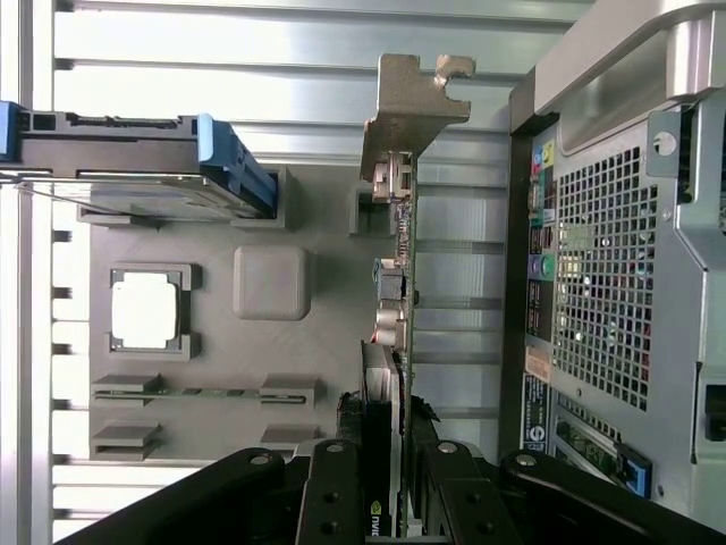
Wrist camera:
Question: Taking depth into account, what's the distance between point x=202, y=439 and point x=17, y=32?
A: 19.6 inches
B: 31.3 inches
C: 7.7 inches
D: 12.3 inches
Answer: D

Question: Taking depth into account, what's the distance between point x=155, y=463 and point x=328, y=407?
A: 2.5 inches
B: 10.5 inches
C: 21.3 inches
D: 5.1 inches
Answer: D

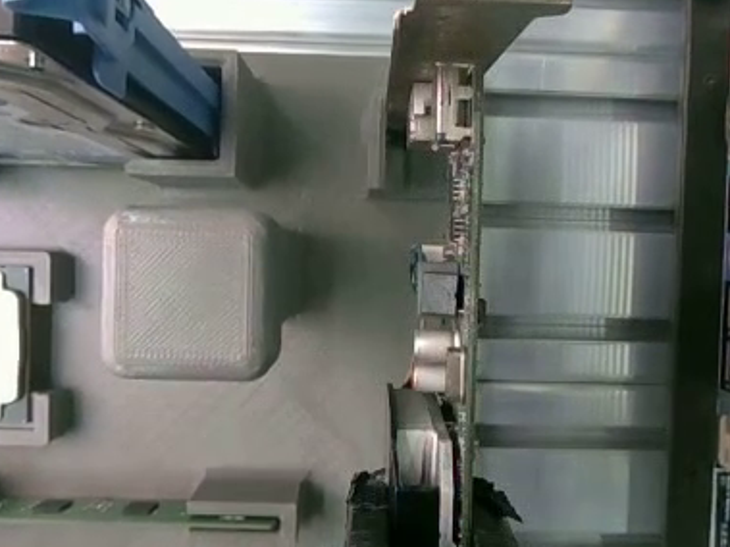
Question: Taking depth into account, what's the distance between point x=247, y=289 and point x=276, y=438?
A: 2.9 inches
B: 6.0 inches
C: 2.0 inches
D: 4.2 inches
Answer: B

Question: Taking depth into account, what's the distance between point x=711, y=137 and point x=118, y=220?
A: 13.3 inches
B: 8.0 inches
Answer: B

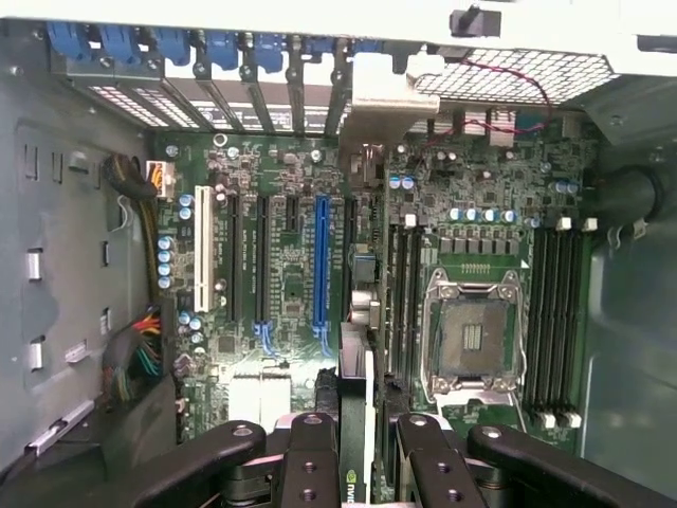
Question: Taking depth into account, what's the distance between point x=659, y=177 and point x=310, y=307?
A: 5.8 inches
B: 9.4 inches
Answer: B

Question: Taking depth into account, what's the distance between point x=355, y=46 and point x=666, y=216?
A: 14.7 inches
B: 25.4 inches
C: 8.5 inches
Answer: C

